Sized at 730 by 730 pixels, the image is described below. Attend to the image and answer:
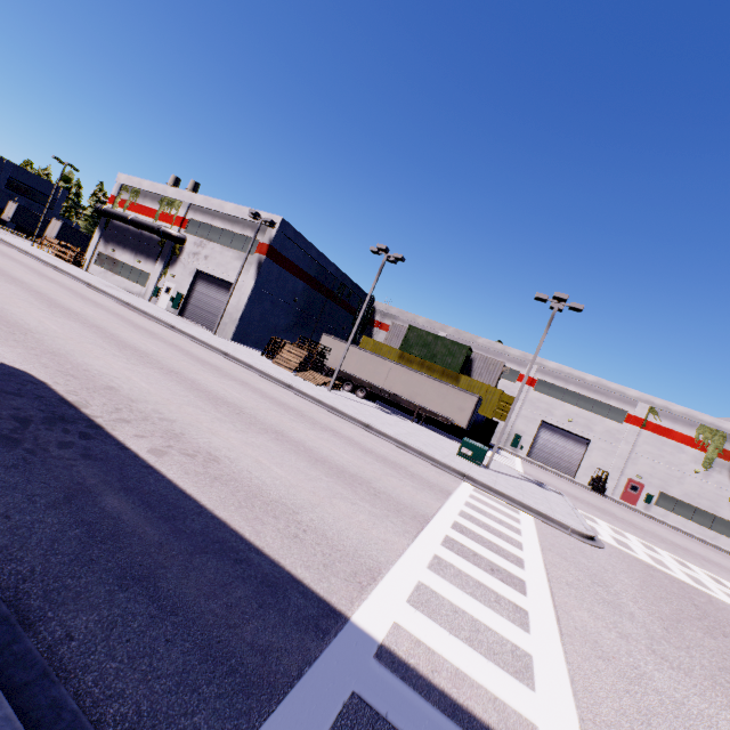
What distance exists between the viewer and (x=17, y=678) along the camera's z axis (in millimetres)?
2549

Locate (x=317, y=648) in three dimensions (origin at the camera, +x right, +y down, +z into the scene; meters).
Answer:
(-0.51, 3.07, 3.95)

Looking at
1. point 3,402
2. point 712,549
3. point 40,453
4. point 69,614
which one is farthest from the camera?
point 712,549

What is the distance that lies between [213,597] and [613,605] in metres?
9.54

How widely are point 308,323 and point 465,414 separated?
1914 cm

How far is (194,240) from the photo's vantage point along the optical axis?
33.5 metres

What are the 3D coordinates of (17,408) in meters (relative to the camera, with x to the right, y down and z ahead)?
(-5.89, 0.74, 6.19)

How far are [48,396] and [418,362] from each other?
30.7 meters

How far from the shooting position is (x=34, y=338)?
10266 millimetres

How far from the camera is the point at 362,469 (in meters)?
11.1

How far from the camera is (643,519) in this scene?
30516 mm

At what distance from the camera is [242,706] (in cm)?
305

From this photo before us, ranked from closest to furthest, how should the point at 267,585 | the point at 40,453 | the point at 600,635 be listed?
the point at 267,585 → the point at 40,453 → the point at 600,635

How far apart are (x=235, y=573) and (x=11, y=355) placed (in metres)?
8.04

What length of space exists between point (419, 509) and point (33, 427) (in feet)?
27.1

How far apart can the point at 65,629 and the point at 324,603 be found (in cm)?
269

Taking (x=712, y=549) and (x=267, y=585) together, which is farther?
(x=712, y=549)

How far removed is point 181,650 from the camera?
3.30m

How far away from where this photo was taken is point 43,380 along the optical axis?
7.75 m

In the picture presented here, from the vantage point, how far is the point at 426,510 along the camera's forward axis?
9828 mm

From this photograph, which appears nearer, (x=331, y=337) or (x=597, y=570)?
(x=597, y=570)

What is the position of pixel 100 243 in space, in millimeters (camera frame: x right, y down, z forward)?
(-27965, -12865, 38656)

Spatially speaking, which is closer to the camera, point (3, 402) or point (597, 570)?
point (3, 402)
